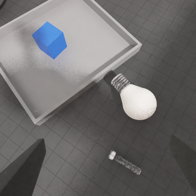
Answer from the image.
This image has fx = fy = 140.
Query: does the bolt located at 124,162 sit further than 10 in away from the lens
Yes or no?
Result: No.
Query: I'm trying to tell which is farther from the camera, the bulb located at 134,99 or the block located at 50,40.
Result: That's the block.
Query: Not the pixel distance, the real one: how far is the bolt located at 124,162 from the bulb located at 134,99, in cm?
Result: About 9.9 cm apart.
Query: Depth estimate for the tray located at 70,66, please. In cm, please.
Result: I'd estimate 27.3 cm.
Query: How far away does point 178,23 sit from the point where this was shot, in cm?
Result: 31.4 cm.
